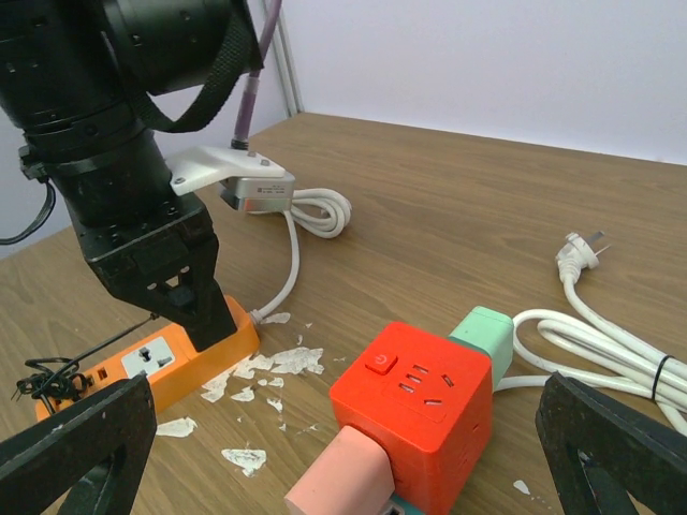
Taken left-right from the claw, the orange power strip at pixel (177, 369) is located 125 mm to the left.
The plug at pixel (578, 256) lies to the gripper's right.
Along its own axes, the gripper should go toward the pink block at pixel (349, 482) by 1 mm to the right and 91 mm down.
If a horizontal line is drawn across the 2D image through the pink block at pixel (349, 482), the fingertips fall above it.
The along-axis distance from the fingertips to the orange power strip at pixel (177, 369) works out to 171 mm.
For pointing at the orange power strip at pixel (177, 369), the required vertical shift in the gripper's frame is down.
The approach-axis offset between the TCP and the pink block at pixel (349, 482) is 45 mm.
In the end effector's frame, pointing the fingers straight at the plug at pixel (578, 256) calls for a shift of 193 mm to the right and 80 mm down.
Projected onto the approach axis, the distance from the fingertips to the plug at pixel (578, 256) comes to 241 mm.
